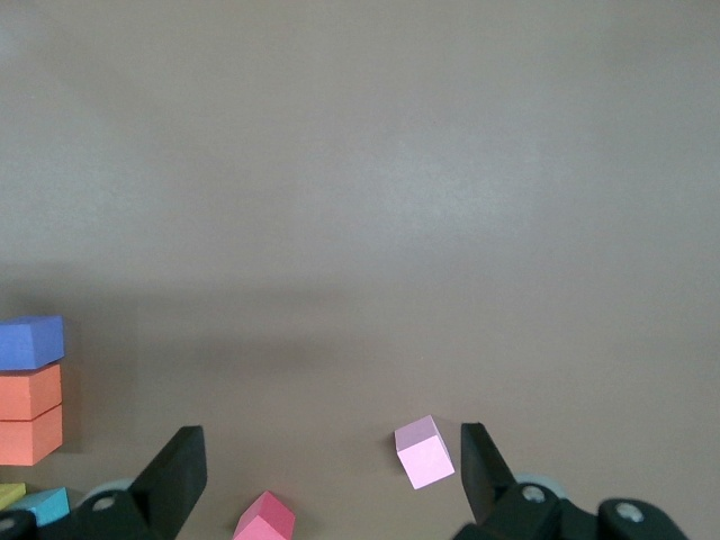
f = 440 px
- Euclidean distance the loose pink cube @ 424,452 to the surface at 601,312: 32 cm
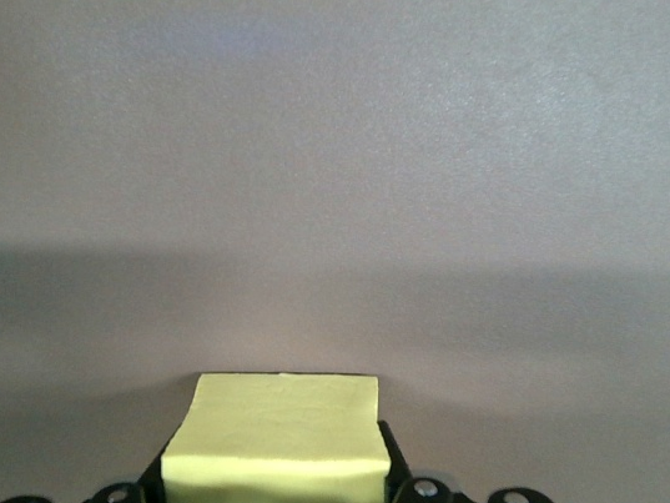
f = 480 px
- Euclidean distance the surface at 537,220 to the yellow block @ 277,463: 13 cm
